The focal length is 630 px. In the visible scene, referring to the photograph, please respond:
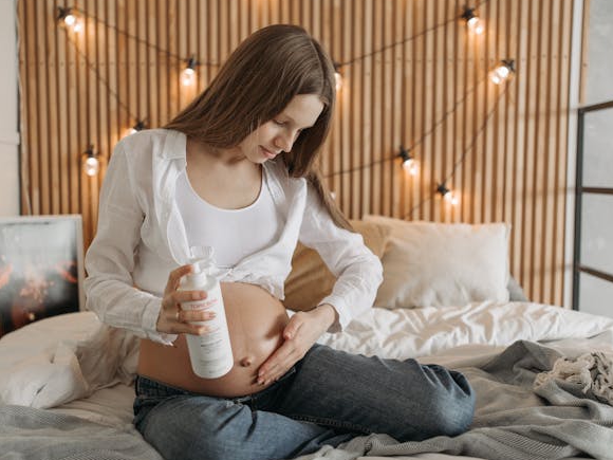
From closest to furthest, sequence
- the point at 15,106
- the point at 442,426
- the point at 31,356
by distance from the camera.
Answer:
the point at 442,426, the point at 31,356, the point at 15,106

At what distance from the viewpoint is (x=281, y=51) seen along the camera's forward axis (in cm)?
154

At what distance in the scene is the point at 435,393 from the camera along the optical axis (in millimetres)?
1487

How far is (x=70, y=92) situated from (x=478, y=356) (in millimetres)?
2650

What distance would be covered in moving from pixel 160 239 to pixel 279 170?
0.45 meters

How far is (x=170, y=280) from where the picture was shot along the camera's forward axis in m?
1.30

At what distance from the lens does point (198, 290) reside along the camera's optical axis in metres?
1.20

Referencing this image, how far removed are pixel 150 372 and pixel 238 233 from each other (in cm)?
42

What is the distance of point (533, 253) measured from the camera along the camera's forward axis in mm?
3685

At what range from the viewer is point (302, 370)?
1.58 metres

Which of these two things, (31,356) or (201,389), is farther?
(31,356)

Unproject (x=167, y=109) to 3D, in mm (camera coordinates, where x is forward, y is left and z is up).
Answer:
(3537, 780, 676)

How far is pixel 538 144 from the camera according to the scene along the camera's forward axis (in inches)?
142

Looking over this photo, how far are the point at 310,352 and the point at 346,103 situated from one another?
2.18 m

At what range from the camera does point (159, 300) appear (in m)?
1.40

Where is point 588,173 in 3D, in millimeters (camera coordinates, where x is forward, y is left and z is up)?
(3688, -1625, 323)

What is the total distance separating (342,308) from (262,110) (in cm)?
56

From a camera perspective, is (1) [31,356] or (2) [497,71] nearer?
(1) [31,356]

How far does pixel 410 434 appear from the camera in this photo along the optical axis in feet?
4.90

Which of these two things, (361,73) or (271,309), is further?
(361,73)

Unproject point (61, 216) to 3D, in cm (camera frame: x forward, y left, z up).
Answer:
(341, 133, 7)

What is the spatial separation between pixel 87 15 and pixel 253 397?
269 cm

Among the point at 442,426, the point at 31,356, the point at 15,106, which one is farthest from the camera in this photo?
the point at 15,106
